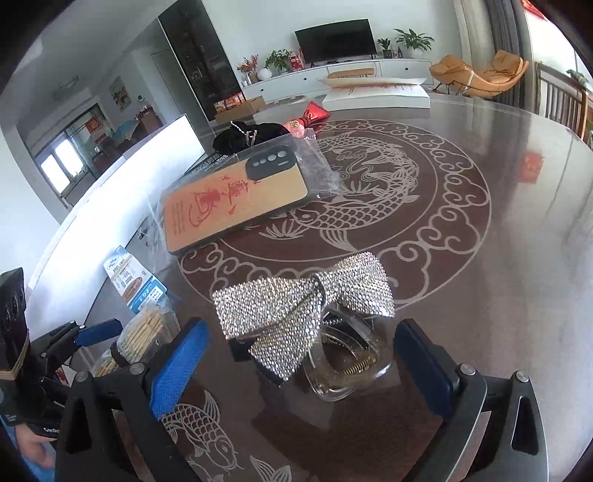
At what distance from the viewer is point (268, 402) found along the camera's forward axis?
0.373 feet

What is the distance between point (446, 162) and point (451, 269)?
141mm

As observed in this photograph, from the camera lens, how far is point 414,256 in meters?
0.145

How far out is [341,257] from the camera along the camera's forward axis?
0.162 m

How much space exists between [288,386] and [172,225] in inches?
8.32

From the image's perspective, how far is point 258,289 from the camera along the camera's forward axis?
11.0cm

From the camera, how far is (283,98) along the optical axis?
2448mm

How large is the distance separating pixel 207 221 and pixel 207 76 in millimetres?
3608

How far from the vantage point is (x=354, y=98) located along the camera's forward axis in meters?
0.345

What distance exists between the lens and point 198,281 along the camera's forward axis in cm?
19.1

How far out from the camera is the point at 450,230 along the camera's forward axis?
0.485 ft

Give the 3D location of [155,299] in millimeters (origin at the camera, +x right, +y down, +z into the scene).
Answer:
(-129, 40, 173)

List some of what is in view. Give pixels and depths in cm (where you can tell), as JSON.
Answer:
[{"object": "rhinestone bow hair clip", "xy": [304, 304], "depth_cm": 10.6}, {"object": "white box", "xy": [378, 94], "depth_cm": 32.6}, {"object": "red packet", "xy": [313, 113], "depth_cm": 34.1}, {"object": "swabs", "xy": [145, 330]}]

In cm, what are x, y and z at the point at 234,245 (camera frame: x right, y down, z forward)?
(-6.1, -0.9, 20.6)

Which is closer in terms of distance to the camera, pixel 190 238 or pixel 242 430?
pixel 242 430

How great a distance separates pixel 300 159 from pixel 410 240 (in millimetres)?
135

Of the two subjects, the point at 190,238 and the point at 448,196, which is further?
the point at 190,238

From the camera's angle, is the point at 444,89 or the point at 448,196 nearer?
the point at 448,196
